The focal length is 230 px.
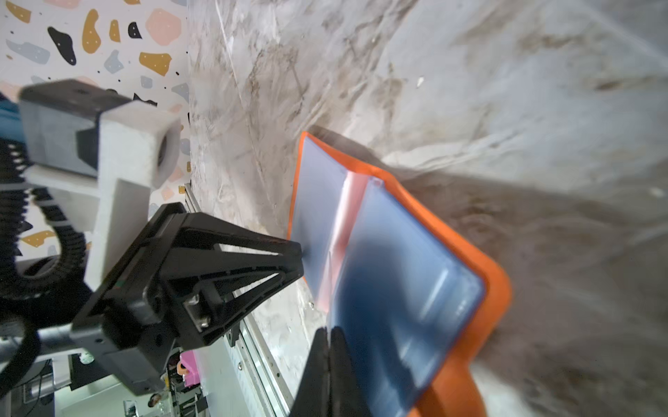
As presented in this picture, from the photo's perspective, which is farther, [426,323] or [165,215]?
[165,215]

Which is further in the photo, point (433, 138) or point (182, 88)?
point (182, 88)

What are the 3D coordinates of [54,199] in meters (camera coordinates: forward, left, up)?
(0.112, 0.132, 0.003)

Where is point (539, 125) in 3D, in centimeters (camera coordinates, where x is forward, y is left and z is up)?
(7.3, -6.5, 2.4)

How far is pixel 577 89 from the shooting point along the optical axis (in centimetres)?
6.6

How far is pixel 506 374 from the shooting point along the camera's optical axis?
86 millimetres

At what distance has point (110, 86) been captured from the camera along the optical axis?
1.483ft

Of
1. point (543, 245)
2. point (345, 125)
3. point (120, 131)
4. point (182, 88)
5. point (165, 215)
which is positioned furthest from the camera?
point (182, 88)

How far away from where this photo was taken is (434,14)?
9.3 cm

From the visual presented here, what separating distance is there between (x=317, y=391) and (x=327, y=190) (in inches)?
3.58

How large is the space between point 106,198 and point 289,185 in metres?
0.112

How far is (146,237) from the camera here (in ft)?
0.488

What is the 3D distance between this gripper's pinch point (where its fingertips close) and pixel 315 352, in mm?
18

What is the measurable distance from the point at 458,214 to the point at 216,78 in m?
0.351

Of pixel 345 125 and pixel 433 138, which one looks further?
pixel 345 125

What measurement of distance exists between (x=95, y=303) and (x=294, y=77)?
16.9 centimetres

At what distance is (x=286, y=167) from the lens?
195 millimetres

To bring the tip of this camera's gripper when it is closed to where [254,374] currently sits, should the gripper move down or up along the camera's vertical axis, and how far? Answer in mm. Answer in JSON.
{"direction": "down", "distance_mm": 157}

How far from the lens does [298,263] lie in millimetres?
158

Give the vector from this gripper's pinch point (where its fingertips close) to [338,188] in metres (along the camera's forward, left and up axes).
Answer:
(0.031, -0.006, 0.060)

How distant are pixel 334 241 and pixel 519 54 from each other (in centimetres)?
10.5

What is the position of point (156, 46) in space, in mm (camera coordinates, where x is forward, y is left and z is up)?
(464, 344, 298)

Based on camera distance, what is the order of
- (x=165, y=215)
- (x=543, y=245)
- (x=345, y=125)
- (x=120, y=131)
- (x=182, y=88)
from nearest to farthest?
1. (x=543, y=245)
2. (x=120, y=131)
3. (x=345, y=125)
4. (x=165, y=215)
5. (x=182, y=88)

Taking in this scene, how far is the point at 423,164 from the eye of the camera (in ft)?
0.338

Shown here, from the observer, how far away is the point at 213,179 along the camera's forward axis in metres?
0.379

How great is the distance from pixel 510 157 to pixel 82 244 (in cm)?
20.7

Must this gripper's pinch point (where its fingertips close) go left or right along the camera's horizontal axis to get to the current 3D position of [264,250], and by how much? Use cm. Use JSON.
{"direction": "left", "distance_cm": 4.5}
